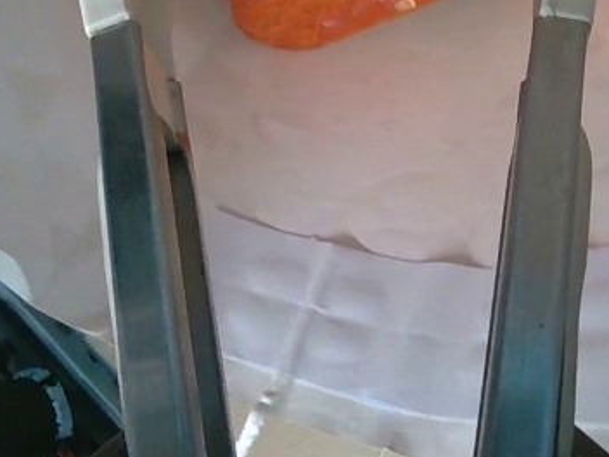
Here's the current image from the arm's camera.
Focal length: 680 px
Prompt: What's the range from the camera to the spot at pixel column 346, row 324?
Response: 30.0 centimetres

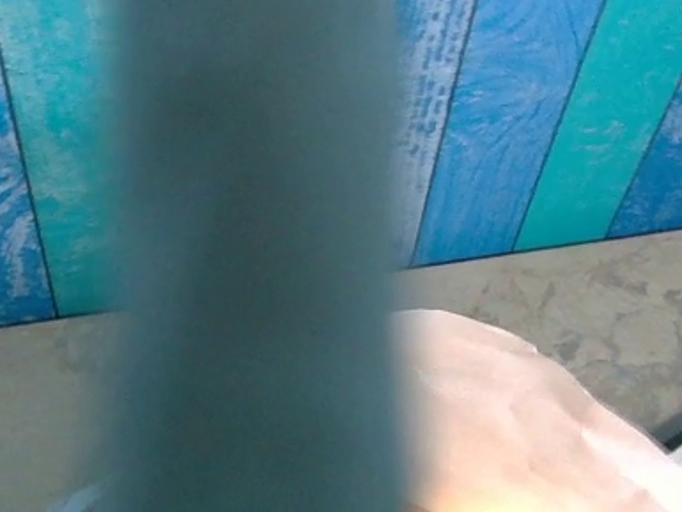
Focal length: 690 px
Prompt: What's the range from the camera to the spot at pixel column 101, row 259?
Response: 47.9 centimetres

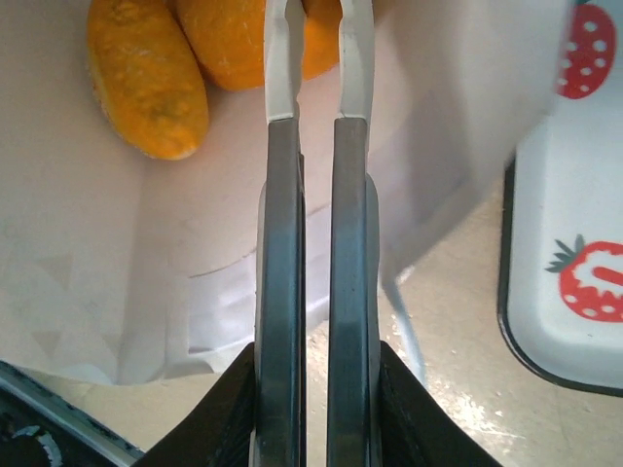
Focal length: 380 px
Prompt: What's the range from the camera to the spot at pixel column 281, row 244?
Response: 8.1 centimetres

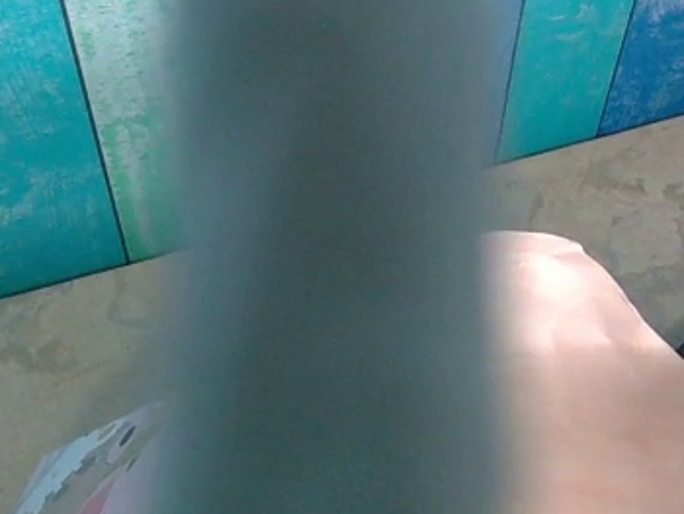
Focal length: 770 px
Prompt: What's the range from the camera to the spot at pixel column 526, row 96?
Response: 55.6 centimetres

